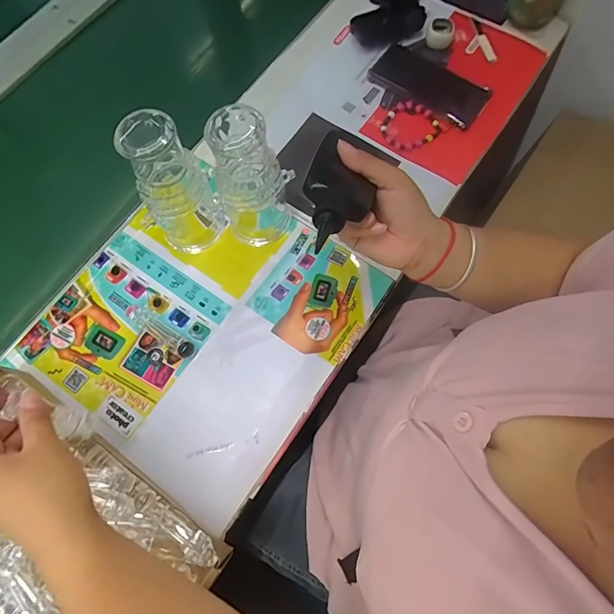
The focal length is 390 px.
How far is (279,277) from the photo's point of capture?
0.493m

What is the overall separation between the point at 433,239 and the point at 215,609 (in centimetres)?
35.1

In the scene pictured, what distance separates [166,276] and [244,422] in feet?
0.672

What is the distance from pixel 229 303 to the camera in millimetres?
480

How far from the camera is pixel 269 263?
0.504 metres

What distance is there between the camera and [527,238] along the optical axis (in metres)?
0.383

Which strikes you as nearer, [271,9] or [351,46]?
[351,46]

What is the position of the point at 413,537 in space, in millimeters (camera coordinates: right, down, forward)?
(73, 159, 271)

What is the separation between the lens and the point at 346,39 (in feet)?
1.935

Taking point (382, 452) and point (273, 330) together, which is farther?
point (273, 330)

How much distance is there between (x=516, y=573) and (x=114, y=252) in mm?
509

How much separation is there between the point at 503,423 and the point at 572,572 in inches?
3.66

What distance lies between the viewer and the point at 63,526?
0.870 feet

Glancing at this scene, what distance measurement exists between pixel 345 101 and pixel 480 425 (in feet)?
1.570

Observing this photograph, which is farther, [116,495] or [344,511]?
[344,511]

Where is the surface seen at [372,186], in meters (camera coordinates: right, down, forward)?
(0.055, -0.102, 0.334)

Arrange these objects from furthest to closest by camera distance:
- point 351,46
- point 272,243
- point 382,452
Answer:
point 351,46 → point 272,243 → point 382,452

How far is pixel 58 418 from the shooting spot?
0.338 m

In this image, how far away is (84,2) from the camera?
654mm

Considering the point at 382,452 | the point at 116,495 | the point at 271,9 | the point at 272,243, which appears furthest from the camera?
the point at 271,9

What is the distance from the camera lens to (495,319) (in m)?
0.355

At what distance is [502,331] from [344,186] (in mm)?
179

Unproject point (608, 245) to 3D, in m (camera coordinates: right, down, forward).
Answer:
(0.276, -0.056, 0.360)
